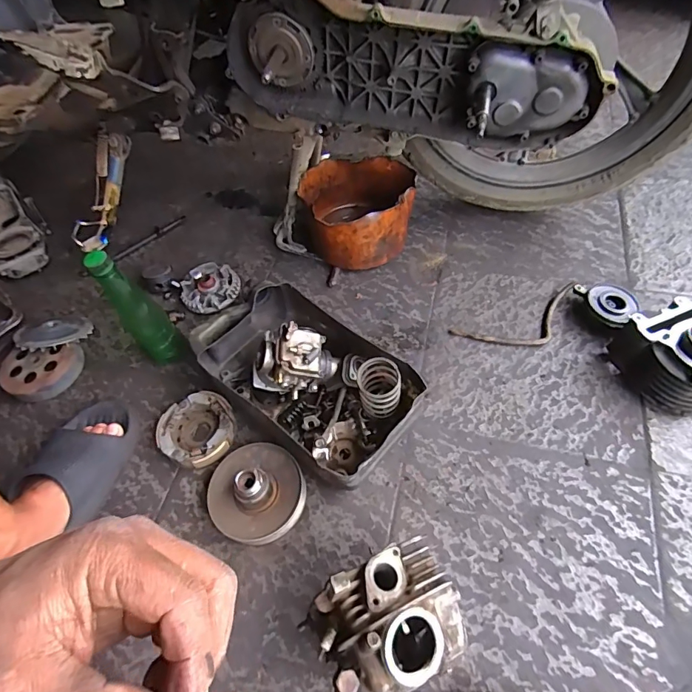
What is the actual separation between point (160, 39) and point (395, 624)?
2.331ft

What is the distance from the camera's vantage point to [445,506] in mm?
549

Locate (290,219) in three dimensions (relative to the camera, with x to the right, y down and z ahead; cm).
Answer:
(-10.3, -23.2, 80.8)

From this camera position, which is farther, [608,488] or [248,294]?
[248,294]

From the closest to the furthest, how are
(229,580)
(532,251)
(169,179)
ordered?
(229,580), (532,251), (169,179)

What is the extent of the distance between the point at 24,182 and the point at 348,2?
0.913 m

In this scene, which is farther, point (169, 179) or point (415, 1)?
point (169, 179)

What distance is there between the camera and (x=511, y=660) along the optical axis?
46.1cm

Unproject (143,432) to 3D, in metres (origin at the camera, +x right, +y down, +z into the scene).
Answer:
(-0.300, 0.129, 0.652)

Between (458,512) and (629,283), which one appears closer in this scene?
(458,512)

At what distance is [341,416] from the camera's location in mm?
603

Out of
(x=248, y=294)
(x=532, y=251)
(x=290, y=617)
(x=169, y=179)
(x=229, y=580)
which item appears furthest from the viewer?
(x=169, y=179)

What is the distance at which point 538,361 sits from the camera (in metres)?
0.646

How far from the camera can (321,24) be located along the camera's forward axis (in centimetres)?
57.8

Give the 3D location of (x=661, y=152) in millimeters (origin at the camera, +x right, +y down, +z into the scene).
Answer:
(456, -280, 635)

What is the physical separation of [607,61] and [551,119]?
0.310 ft

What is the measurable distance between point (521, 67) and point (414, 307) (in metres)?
0.349

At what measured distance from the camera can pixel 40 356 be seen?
712 mm

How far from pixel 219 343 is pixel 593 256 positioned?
627 millimetres

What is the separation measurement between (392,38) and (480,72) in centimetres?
12.3

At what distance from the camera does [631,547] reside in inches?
19.94

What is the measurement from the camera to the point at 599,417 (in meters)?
0.593

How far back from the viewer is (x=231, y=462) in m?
0.582
